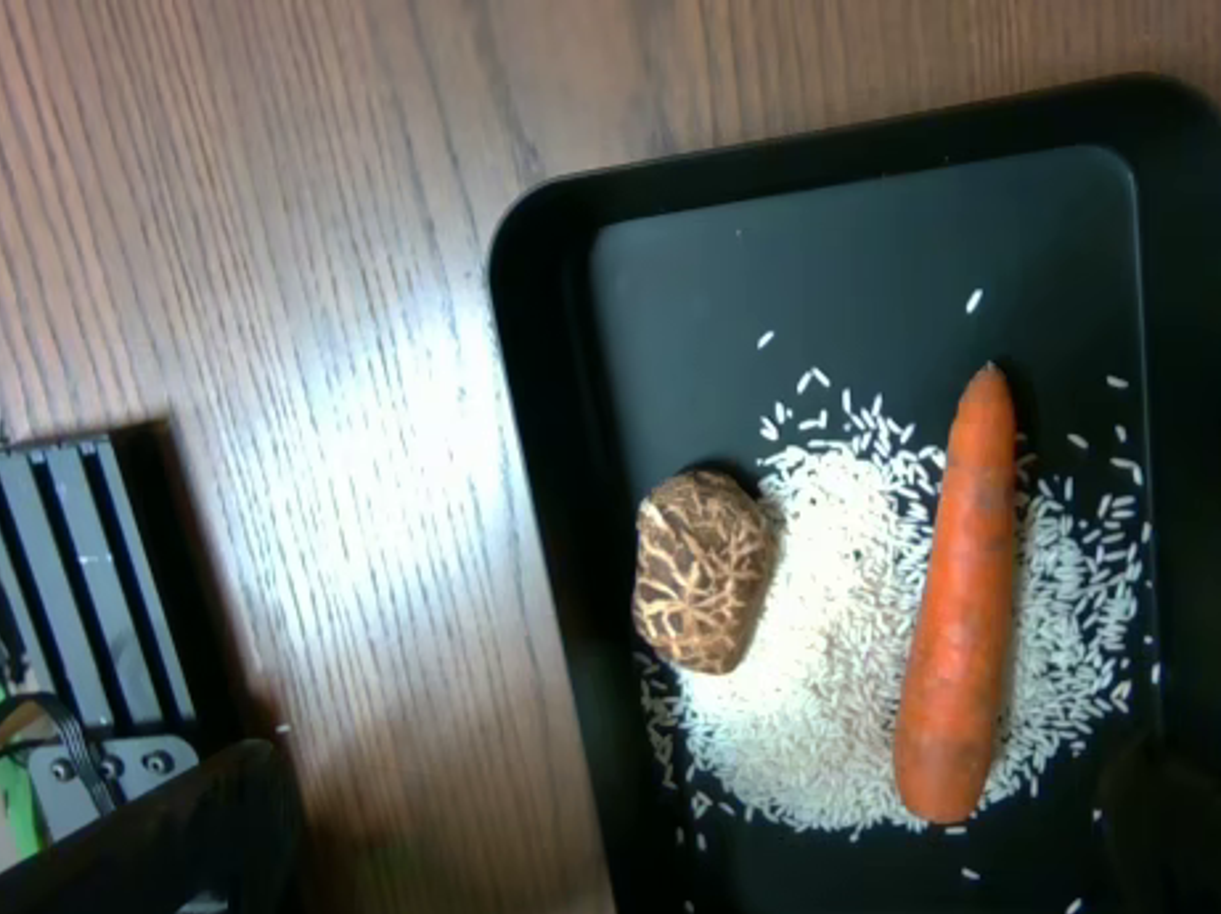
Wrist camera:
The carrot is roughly 2.5 centimeters across.
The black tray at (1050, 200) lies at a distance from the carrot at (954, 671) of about 13.7 centimeters.
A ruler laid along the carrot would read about 13.3 centimeters.
